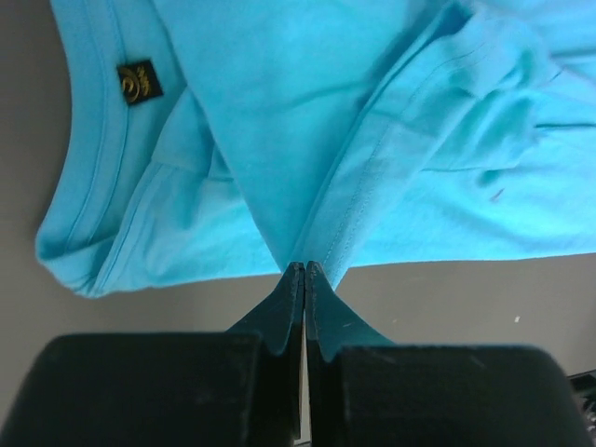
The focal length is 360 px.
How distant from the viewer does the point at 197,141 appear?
0.169 meters

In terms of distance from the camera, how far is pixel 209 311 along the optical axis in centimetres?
23.1

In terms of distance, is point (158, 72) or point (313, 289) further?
point (158, 72)

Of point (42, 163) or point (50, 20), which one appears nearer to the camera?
point (50, 20)

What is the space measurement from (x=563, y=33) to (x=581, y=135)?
7.5 centimetres

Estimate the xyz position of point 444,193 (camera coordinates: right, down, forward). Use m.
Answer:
(0.090, -0.020, 0.229)

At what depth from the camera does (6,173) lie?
159 millimetres

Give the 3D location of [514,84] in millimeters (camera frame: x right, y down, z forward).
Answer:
(120, -79, 204)

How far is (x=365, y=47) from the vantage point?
0.570 ft

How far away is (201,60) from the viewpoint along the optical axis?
0.154 m

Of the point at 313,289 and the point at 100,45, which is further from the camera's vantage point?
the point at 100,45

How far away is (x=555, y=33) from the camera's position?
0.198 m

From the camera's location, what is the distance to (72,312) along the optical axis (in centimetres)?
20.3

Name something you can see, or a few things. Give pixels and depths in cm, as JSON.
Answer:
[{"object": "collar label", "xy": [141, 83], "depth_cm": 15.2}]

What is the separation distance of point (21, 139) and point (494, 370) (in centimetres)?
19.1

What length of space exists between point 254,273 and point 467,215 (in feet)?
0.478

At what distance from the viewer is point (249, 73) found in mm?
162

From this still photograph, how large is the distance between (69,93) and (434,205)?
0.670 ft
